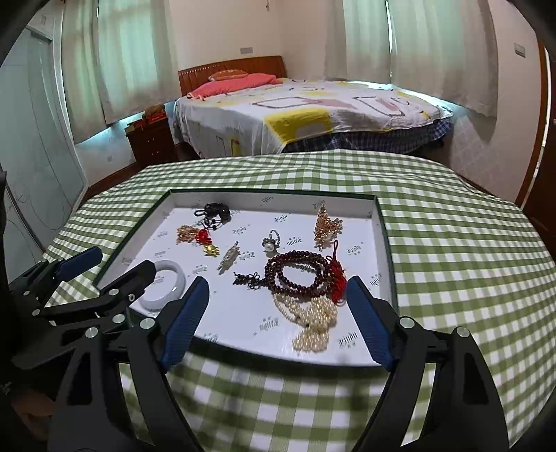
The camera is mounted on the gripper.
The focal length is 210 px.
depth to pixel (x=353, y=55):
1.36 meters.
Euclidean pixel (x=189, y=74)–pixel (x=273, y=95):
1.65 meters.
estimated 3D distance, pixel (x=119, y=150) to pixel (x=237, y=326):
2.62 meters.
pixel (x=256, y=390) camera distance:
0.14 meters.
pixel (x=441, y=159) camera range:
1.26 meters.
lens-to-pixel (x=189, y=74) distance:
1.82 meters.
